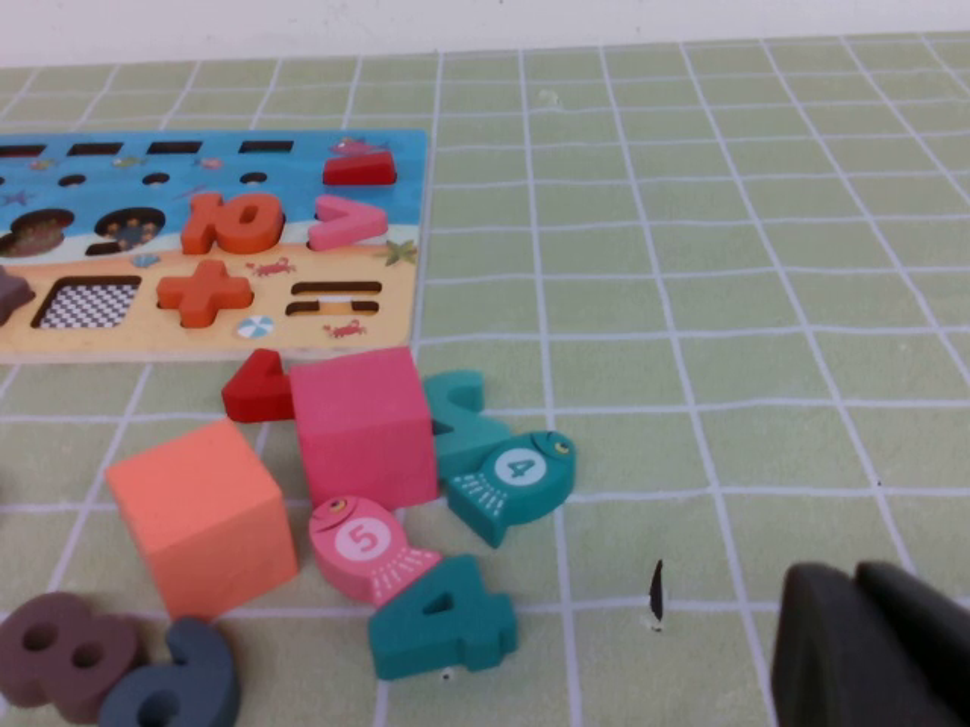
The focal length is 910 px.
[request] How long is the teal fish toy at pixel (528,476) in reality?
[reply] 41 mm
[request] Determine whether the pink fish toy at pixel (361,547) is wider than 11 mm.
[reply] yes
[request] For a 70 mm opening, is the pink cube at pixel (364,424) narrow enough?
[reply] yes
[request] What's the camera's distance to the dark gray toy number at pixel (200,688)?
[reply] 224 mm
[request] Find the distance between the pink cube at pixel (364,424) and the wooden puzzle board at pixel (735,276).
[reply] 195 mm
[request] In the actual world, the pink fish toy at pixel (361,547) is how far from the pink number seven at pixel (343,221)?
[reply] 183 mm
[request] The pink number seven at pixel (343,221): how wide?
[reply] 30 mm
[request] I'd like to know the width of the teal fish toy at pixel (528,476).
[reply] 25 mm
